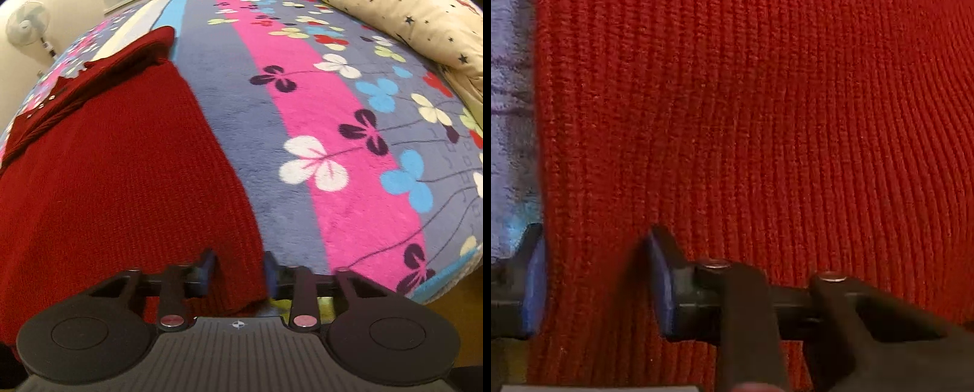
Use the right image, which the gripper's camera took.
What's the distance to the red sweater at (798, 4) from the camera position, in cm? Close to 20.0 cm.
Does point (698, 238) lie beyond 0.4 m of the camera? No
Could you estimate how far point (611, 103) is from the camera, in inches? The depth is 6.3 in.
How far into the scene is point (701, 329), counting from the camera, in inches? Maybe 4.2 in.
